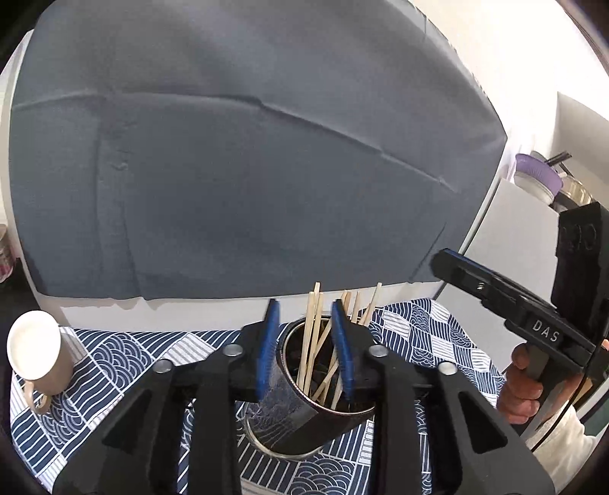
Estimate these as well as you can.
Operator: nearer the camera? the spot at pixel 189,309 or the spot at pixel 317,64
Robot: the spot at pixel 317,64
Operator: How far do you reckon the spot at pixel 205,373 is from the spot at pixel 189,309? A rough figure will do. Say it as you would aloud.
Robot: thirty-five centimetres
Operator: Say whether the spot at pixel 233,73 is located less than 40 centimetres from the camera that shot this. Write 1 for yes and 0 for no.
Robot: 1
Operator: Camera-to-spot at pixel 397,241 range? A rough figure will do. Say it as you would aloud.
Robot: fifty-two centimetres
